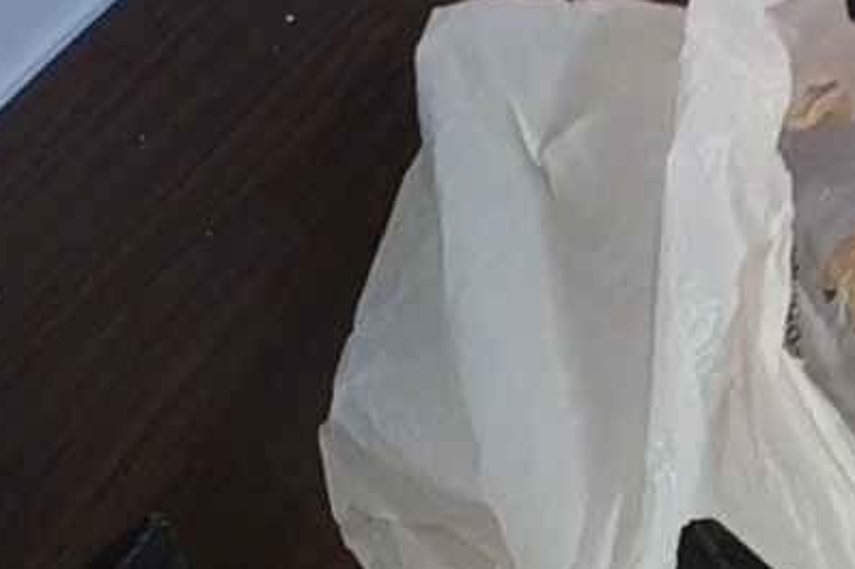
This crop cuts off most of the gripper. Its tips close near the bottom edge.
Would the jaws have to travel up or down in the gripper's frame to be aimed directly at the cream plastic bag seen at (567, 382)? Down.
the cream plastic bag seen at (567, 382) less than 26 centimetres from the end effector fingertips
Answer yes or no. Yes.
